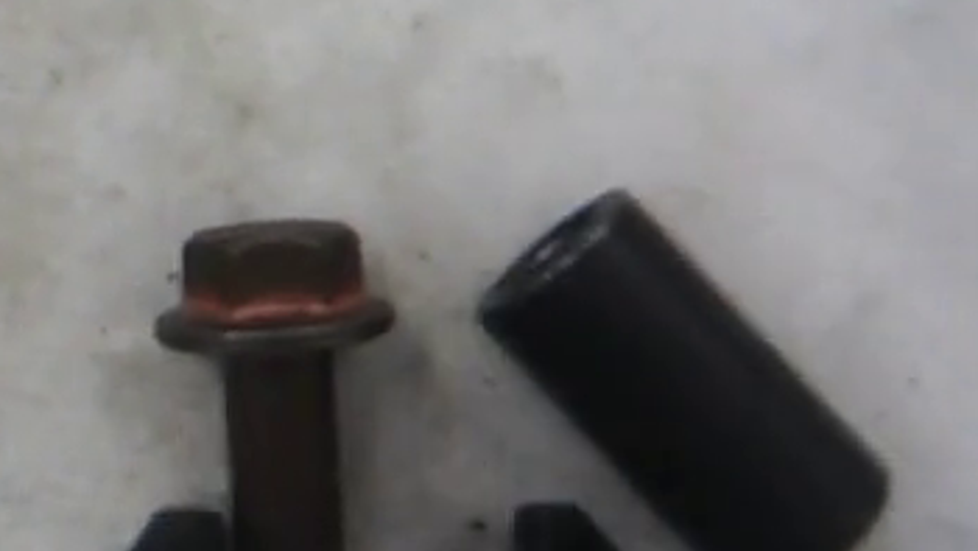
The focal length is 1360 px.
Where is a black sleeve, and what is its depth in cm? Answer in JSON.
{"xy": [685, 390], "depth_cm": 11.1}
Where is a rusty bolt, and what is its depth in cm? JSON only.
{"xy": [272, 292], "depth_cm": 11.0}
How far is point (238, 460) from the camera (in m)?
0.115
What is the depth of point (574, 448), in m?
0.127
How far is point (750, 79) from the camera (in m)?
0.128
